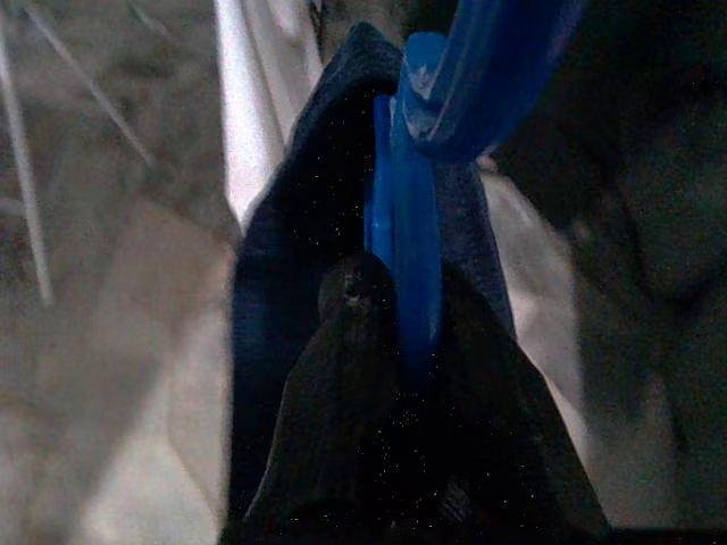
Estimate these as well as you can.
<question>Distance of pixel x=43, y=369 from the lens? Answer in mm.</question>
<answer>882 millimetres</answer>
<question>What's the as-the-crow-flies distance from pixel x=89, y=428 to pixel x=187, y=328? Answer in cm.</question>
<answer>24.6 centimetres</answer>
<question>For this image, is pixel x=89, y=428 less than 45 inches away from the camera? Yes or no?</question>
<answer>Yes</answer>
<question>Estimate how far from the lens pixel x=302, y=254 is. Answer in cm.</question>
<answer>14.1 centimetres</answer>
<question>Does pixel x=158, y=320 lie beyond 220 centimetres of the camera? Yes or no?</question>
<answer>No</answer>
